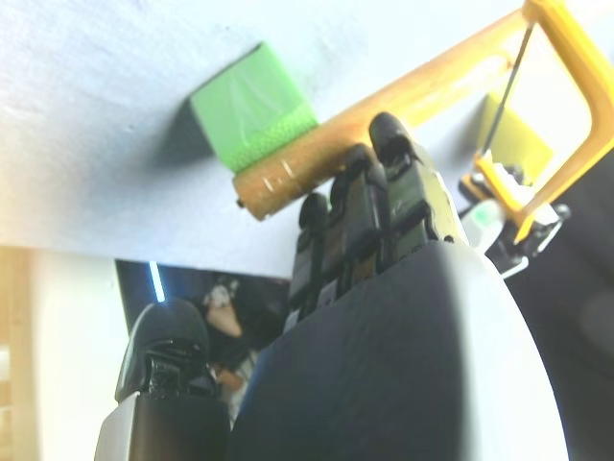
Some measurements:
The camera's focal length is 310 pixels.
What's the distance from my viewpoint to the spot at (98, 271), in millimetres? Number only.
603
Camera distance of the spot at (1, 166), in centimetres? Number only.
19.6
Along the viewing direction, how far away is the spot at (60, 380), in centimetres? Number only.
51.4
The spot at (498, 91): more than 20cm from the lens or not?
Yes.
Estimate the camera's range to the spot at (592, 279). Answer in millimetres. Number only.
778
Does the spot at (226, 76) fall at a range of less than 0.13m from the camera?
No.
